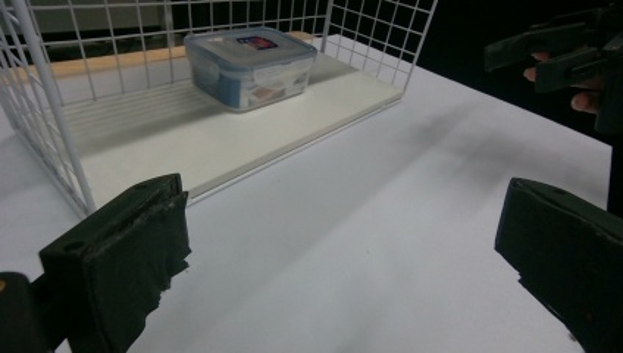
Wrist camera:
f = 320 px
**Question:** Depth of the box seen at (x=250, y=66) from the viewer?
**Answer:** 29.0 cm.

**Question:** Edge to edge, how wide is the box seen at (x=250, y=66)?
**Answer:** 13.2 cm.

